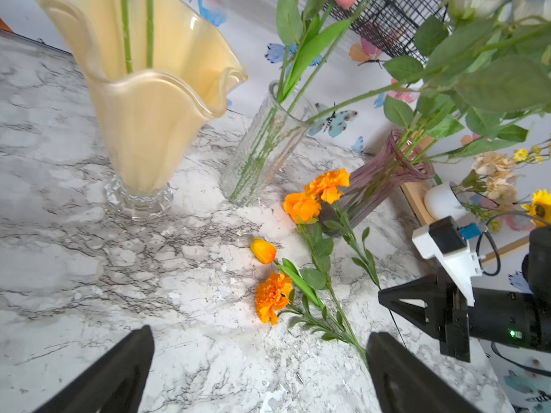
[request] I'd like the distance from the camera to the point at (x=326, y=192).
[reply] It's 40 centimetres away.
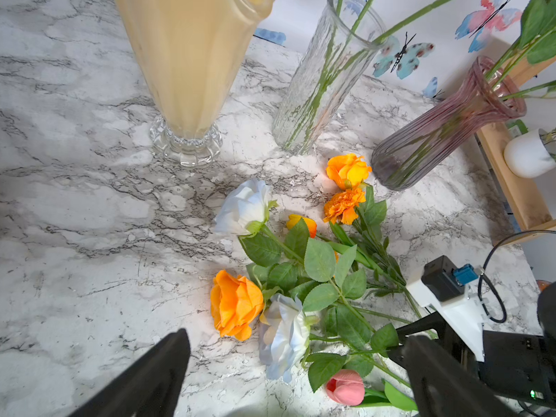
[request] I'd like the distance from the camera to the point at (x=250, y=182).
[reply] It's 27 centimetres away.
